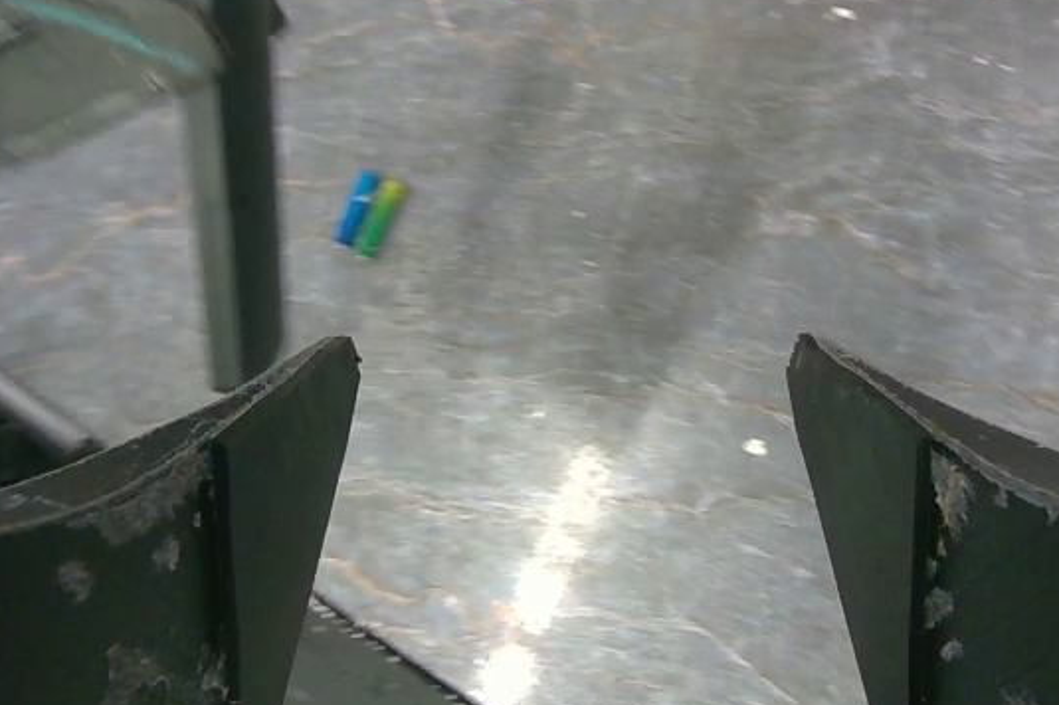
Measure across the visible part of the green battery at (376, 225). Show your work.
True size ≈ 4.4 cm
Edges: (362, 254), (399, 180)
Size in the image = √((399 − 362)² + (254 − 180)²) = 83 px
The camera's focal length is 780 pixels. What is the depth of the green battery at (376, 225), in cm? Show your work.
Distance from the camera = focal length × true size / size in the image = 780 × 4.4 / 83 = 41.3 cm
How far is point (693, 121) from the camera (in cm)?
37.1
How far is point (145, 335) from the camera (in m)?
0.452
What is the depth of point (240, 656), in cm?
9.9
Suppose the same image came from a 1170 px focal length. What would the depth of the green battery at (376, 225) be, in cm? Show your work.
Distance from the camera = focal length × true size / size in the image = 1170 × 4.4 / 83 = 62.0 cm
